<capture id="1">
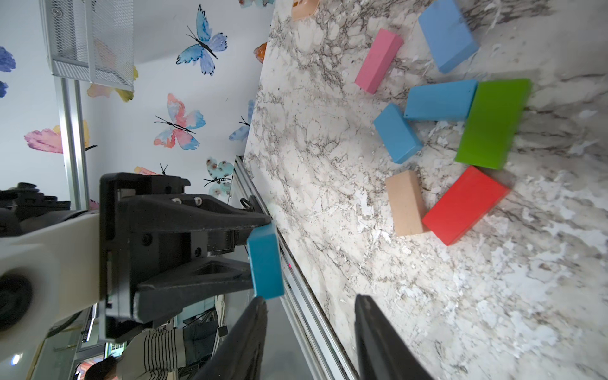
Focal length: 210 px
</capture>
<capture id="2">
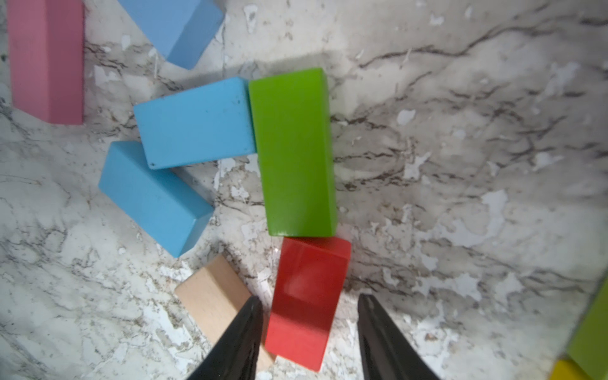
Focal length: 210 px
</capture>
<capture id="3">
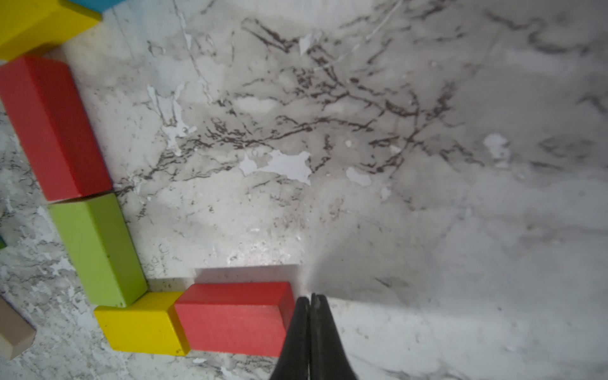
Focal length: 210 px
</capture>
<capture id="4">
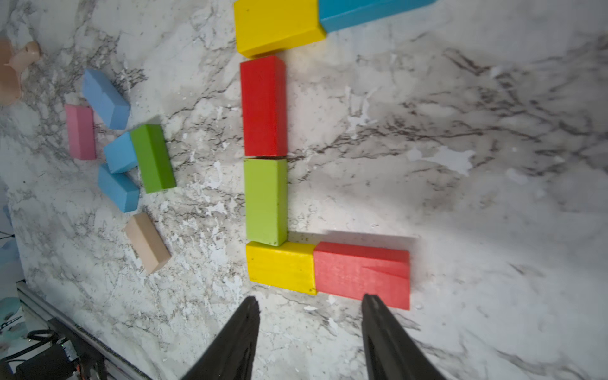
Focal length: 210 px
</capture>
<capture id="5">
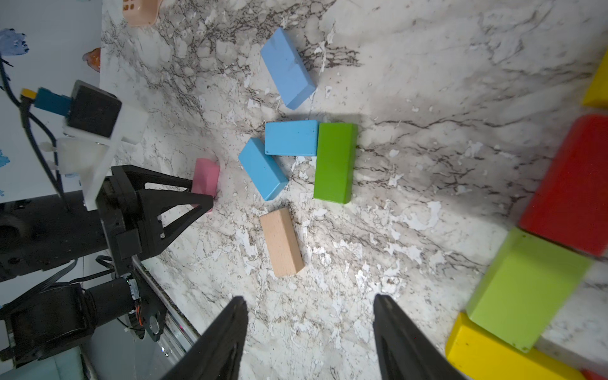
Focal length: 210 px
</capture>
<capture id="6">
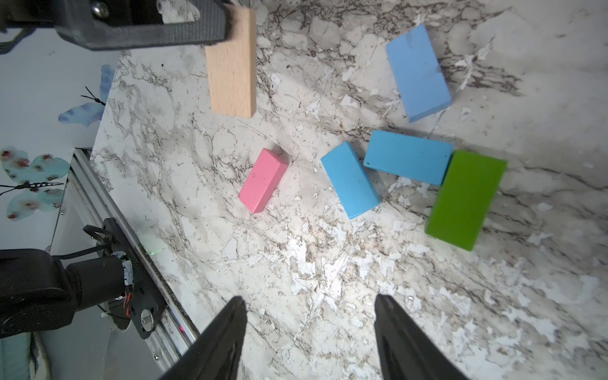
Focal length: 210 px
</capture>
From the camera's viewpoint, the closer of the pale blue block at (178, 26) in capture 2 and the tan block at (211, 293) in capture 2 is the pale blue block.
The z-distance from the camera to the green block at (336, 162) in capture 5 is 0.173 m.
